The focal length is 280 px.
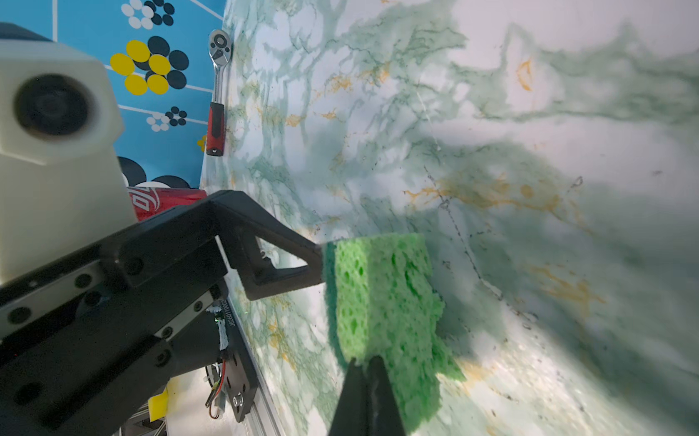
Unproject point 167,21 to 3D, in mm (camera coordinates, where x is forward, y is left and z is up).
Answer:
(439, 280, 284)

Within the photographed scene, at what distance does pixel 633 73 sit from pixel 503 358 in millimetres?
112

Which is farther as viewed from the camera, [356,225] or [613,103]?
[356,225]

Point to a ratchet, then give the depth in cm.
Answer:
[217,96], 38.5 cm

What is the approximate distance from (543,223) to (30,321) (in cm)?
19.8

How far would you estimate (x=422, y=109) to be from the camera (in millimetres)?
151

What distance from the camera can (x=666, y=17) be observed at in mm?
82

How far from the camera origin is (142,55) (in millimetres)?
444

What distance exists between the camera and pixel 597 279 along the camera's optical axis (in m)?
0.096

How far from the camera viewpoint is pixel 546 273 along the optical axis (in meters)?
0.108

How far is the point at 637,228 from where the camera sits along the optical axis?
0.289ft

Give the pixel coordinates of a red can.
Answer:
(165,200)

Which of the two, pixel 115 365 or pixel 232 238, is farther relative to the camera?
pixel 232 238

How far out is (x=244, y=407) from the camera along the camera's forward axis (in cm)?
32.7

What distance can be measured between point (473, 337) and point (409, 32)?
6.19 inches

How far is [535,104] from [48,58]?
0.173 m

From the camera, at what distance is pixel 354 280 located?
0.315 ft

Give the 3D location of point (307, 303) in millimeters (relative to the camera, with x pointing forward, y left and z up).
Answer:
(241, 35, -68)

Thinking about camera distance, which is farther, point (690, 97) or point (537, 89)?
point (537, 89)
